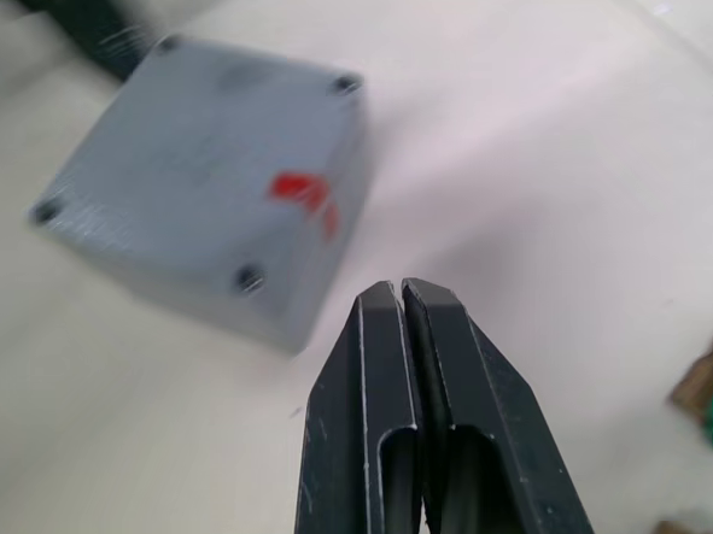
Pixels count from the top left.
Looking at this photo, what's the depth of the spot at [396, 377] in inches?
About 2.6 inches from the camera.

Give a pixel on the lid, and its distance along the optical axis in inches.
[206, 160], 5.0 inches

How far off is the spot at [438, 470] from whoever took this picture in inches?
About 2.5 inches from the camera.

